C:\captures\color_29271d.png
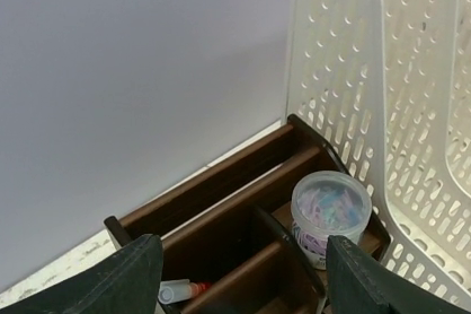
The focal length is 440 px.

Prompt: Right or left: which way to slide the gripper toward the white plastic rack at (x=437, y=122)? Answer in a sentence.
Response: Measured against the claw, the white plastic rack at (x=437, y=122) lies right.

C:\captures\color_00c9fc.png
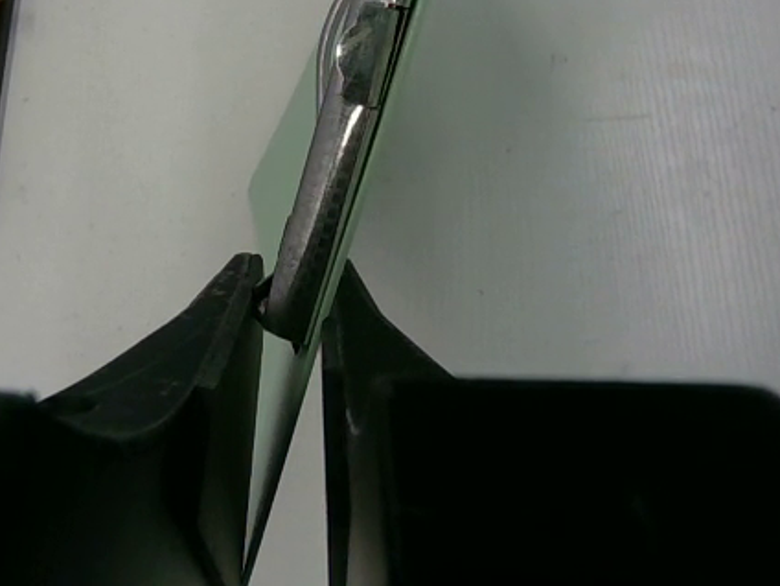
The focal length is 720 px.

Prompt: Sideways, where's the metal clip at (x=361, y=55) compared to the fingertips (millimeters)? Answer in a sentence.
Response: In the left-right direction, the metal clip at (x=361, y=55) is displaced from the claw by 11 mm right.

